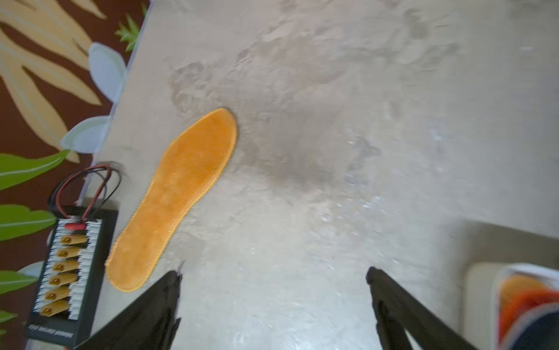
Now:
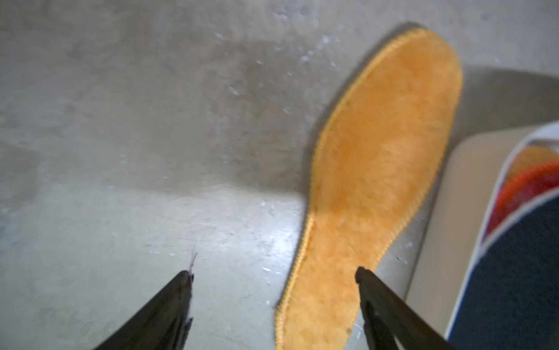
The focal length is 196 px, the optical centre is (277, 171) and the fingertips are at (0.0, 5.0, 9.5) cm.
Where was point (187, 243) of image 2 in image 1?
[282, 318]
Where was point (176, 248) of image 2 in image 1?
[274, 320]
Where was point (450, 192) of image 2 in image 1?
[472, 303]
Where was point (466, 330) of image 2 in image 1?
out of view
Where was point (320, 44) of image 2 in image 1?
[374, 199]
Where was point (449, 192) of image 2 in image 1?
[472, 303]
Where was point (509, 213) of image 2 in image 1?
[513, 322]
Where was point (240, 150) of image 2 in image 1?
[325, 255]
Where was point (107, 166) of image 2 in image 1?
[242, 254]
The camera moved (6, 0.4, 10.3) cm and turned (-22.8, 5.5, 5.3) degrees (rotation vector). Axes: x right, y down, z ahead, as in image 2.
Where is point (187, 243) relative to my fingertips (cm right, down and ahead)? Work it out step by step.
Same point in image 1: (282, 318)
Lens distortion: small
Corrected for the turn = (282, 318) rotated by (22.8, -5.5, -5.3) degrees = (272, 220)
Parallax in x = 272 − 187 = 85 px
Pixels from centre = 272 − 277 = -5 px
Depth = (focal length × move right − pixels from centre × move ahead) ÷ parallax = (196 × 6 − (-5) × 10.3) ÷ 85 = (1176 − (-51.5)) ÷ 85 = 1227.5 ÷ 85 = 14.4 cm
Right of the camera ≈ -6.7 cm
Down from the camera ≈ 5.0 cm
Offset = (right, down, depth) − fingertips = (-6.7, 5.0, 14.4) − (0.0, 5.0, 9.5) = (-6.7, 0.0, 4.9) cm
Would closing now pinch that exact spot? no
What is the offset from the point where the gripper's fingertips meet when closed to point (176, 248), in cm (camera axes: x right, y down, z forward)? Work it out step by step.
Same point in image 1: (274, 320)
Lens distortion: small
Corrected for the turn = (274, 320) rotated by (22.8, -5.5, -5.3) degrees = (265, 222)
Parallax in x = 265 − 176 = 89 px
Pixels from centre = 265 − 277 = -12 px
Depth = (focal length × move right − pixels from centre × move ahead) ÷ parallax = (196 × 6 − (-12) × 10.3) ÷ 89 = (1176 − (-123.6)) ÷ 89 = 1299.6 ÷ 89 = 14.6 cm
Right of the camera ≈ -7.5 cm
Down from the camera ≈ 5.3 cm
Offset = (right, down, depth) − fingertips = (-7.5, 5.3, 14.6) − (0.0, 5.0, 9.5) = (-7.5, 0.3, 5.1) cm
Would closing now pinch that exact spot? no
